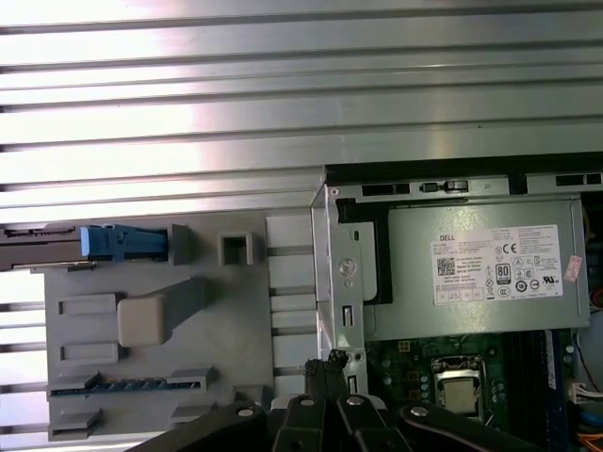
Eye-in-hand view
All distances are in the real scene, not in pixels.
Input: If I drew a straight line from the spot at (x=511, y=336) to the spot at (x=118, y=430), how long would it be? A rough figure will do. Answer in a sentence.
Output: It comes to 0.39 m.
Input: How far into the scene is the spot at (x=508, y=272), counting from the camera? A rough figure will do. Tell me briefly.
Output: About 0.22 m.
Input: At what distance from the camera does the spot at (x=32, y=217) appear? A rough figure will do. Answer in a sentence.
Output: The depth is 0.37 m.
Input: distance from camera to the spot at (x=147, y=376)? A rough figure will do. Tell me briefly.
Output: 0.36 m.
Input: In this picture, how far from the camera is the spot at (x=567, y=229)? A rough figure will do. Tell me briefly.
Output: Close to 0.22 m.
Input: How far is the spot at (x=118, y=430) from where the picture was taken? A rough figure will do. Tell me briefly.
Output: 0.36 m.
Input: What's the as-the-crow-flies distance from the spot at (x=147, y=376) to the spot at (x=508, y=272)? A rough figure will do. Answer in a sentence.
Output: My estimate is 0.33 m.
